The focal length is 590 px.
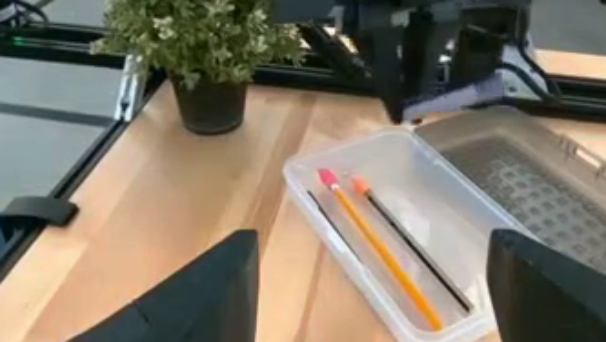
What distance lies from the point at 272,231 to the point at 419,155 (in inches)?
6.38

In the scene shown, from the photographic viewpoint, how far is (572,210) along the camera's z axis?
513 mm

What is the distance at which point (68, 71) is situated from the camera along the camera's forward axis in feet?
8.002

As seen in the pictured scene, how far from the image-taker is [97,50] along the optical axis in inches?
20.24

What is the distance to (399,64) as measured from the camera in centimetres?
40.3

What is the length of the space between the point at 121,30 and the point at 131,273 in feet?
0.684

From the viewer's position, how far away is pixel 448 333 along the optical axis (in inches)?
15.57

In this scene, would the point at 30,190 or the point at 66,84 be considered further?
the point at 66,84

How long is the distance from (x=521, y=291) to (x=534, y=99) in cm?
60.3

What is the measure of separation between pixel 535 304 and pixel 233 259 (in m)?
0.046

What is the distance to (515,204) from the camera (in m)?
0.521

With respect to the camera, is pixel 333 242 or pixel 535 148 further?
pixel 535 148

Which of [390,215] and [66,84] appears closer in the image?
[390,215]

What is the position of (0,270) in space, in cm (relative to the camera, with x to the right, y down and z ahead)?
(-22.9, 7.5, 45.1)

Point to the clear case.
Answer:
[408, 257]

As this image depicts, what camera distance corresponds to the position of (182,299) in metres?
0.076

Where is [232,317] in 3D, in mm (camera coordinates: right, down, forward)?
(-10, 21, 85)

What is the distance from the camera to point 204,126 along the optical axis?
59.5 centimetres
